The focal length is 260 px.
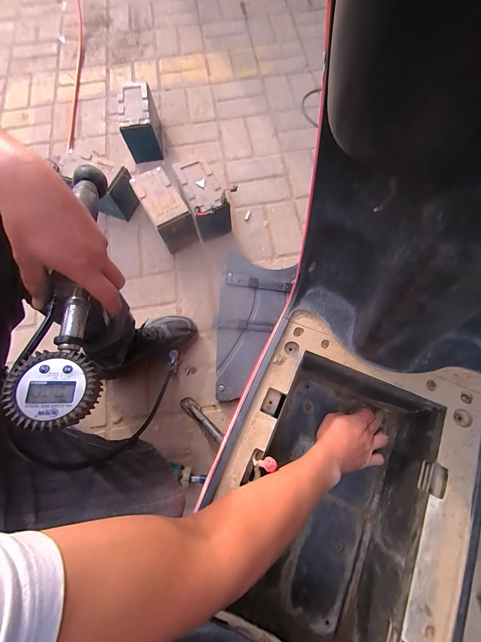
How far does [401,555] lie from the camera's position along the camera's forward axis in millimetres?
335

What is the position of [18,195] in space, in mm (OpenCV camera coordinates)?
(-184, -104, 219)

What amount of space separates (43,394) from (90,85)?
4.346 ft

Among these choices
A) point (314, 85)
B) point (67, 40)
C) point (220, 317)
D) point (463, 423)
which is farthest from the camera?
point (67, 40)

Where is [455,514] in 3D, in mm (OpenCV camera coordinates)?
(262, 235, 312)

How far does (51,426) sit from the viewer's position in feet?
0.77

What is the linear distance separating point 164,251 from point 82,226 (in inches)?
21.86

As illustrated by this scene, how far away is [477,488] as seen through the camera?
31.4 centimetres

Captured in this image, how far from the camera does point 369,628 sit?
33.5 centimetres

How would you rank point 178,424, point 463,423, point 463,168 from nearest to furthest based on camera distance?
point 463,168 < point 463,423 < point 178,424

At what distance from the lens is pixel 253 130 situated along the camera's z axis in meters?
0.92

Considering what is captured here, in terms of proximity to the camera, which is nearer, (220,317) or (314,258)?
(314,258)

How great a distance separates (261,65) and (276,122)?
1.068 ft

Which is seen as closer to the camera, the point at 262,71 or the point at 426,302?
the point at 426,302

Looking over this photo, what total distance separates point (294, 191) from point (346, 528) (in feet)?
2.83

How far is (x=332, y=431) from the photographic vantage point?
0.41 m

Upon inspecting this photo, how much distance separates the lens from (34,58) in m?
1.10

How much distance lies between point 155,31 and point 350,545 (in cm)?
181.0

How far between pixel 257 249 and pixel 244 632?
76.1 cm

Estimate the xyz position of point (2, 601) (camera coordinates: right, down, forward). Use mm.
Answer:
(-121, 143, 135)

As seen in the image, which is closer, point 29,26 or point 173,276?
point 173,276

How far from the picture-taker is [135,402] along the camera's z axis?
67.1 cm

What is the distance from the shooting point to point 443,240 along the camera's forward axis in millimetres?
205
